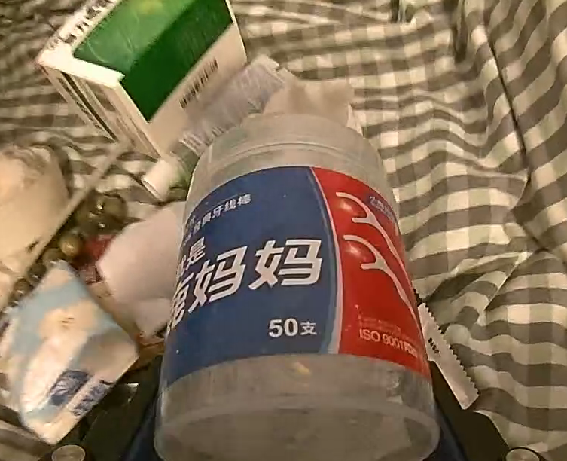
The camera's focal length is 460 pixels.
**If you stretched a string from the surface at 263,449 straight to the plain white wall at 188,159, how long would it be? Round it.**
The camera can't see the plain white wall from here.

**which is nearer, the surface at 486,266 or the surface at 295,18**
The surface at 486,266.

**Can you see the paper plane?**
No.

